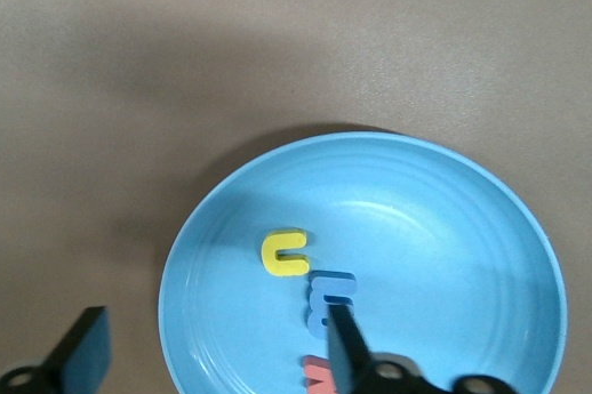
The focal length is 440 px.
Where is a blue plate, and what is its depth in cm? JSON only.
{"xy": [452, 262], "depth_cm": 22.8}
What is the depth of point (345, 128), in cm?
22.5
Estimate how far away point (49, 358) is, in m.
0.119
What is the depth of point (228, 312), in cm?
24.4
